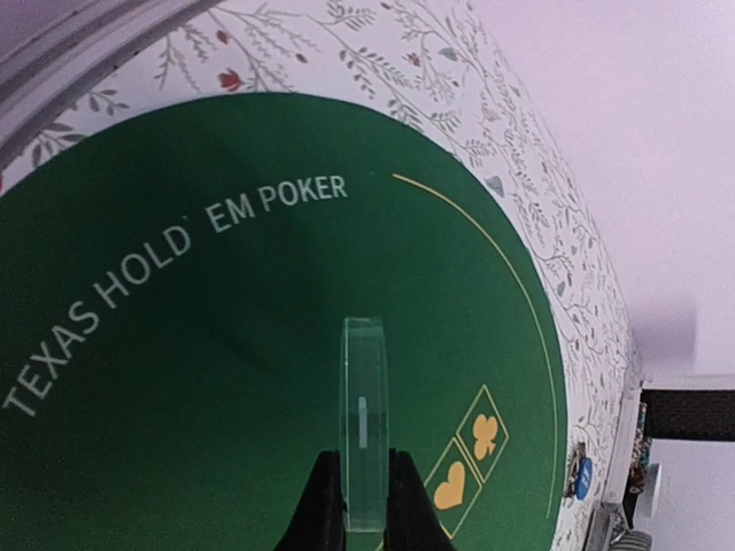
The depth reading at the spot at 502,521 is 24.0 centimetres.
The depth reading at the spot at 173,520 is 10.6 centimetres.
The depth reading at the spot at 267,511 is 13.0 centimetres.
